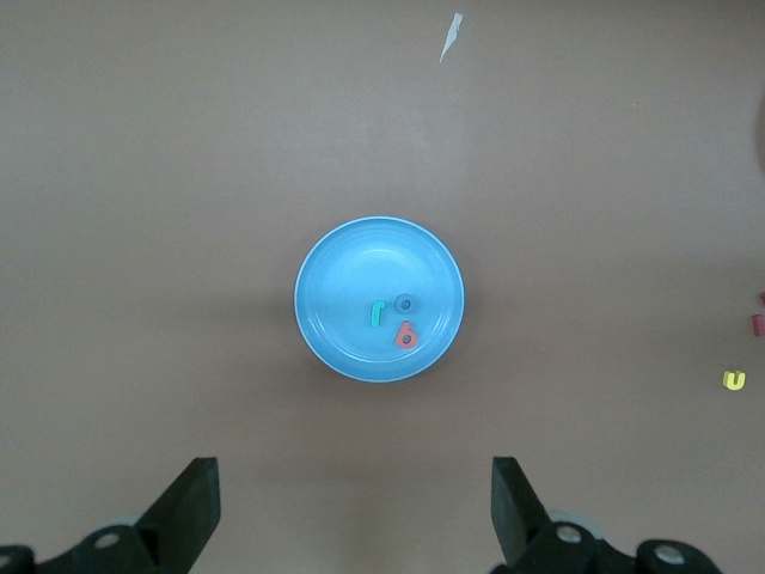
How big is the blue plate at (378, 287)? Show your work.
Physical size ~ 19.7 cm
Edge pixels: (294, 299), (463, 299)
Size in pixels = 463 - 294 = 169 px
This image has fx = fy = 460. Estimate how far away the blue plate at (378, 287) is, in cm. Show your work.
Distance = focal length * physical size / size in pixels = 460 * 19.7 / 169 = 53.6 cm
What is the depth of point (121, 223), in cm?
53.8
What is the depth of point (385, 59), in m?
0.52
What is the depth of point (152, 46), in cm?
50.6
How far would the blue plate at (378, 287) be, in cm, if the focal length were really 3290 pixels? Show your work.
Distance = focal length * physical size / size in pixels = 3290 * 19.7 / 169 = 383.5 cm
